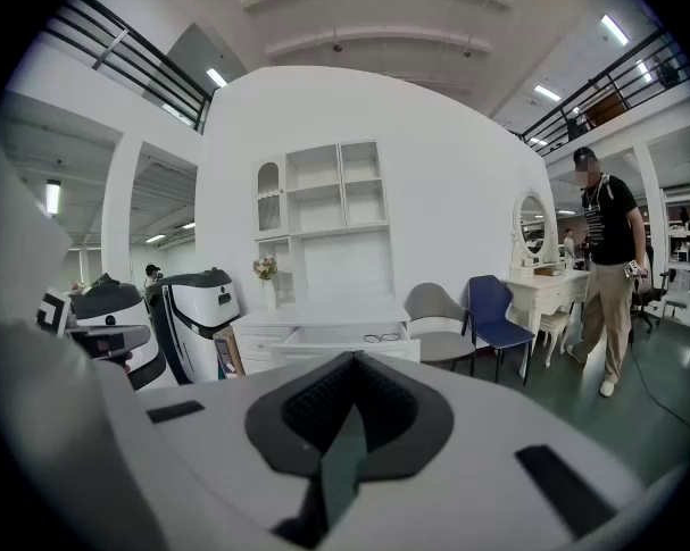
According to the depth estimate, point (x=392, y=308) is 94.1 cm from the camera.
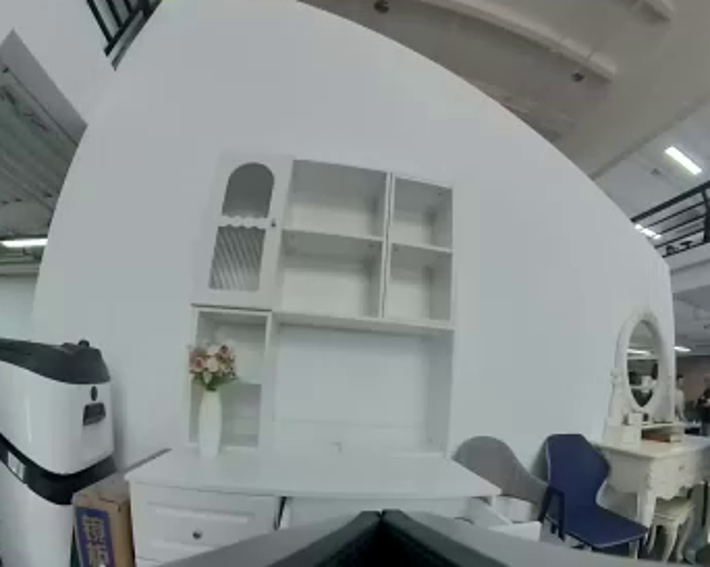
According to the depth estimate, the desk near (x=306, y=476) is 74.3 cm from the camera.
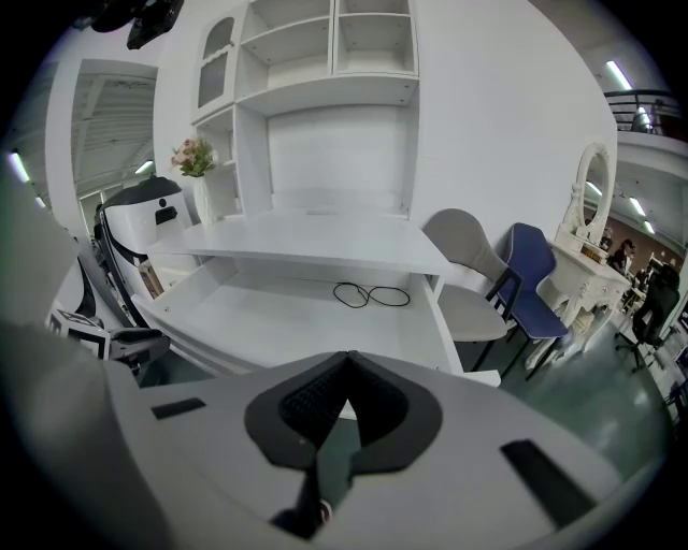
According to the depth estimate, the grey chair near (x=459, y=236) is 73.0 cm from the camera.
